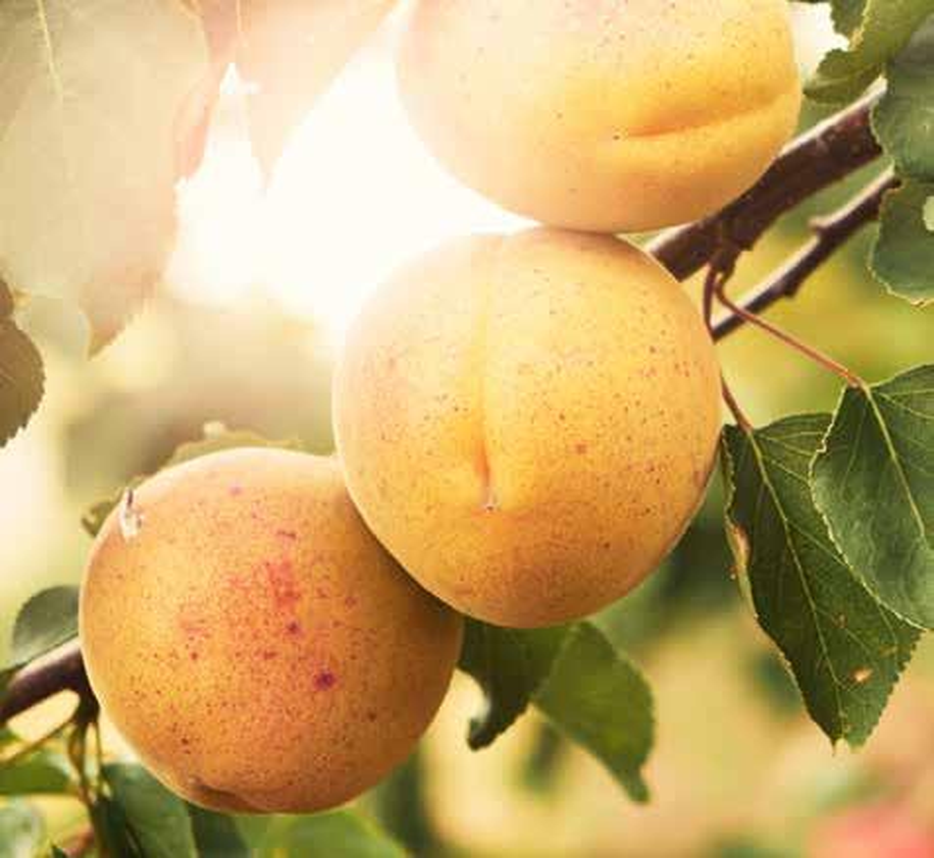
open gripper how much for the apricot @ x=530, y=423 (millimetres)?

48 millimetres

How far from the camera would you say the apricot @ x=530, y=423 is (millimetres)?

306 millimetres

